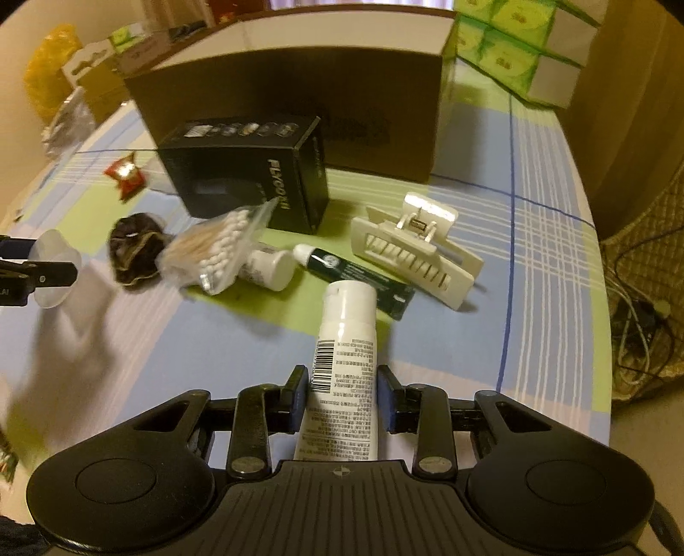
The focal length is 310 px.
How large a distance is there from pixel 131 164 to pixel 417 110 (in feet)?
1.037

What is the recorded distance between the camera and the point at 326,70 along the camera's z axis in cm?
19.1

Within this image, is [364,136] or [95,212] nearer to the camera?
[364,136]

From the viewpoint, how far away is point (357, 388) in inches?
4.97

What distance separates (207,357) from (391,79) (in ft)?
0.739

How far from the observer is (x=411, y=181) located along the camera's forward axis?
0.861 ft

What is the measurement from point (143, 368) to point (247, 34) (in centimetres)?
50.6

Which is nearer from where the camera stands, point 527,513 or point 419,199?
point 527,513

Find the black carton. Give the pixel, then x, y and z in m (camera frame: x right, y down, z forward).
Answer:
(248,170), at (-0.063, -0.084, 0.198)

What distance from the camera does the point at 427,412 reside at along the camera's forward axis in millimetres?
81

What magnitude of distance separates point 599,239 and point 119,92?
172.8cm

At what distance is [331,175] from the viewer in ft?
0.901

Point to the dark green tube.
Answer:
(364, 278)

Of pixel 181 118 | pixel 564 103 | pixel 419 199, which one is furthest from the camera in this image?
pixel 564 103

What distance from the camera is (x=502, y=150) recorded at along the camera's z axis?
28.1 centimetres

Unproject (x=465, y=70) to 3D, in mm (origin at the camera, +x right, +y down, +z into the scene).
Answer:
(203, -367, 399)

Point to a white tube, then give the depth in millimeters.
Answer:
(344, 364), 130 millimeters

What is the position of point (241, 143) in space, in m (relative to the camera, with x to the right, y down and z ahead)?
(-0.065, -0.099, 0.184)

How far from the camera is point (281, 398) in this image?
0.099 m

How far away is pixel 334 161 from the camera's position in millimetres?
272
